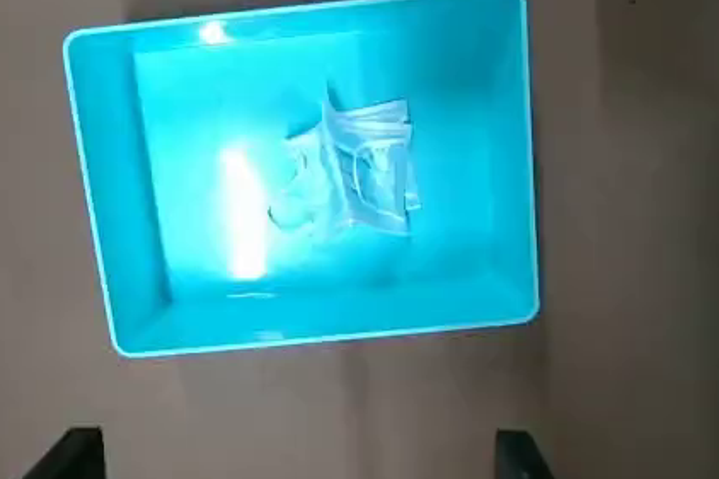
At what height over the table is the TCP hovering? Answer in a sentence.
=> The fingertips are 42.7cm off the table.
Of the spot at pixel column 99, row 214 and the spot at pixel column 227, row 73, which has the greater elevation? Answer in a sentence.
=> Of the spot at pixel column 99, row 214 and the spot at pixel column 227, row 73, the spot at pixel column 99, row 214 is higher.
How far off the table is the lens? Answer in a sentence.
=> The lens's height over the table is 57.1cm.
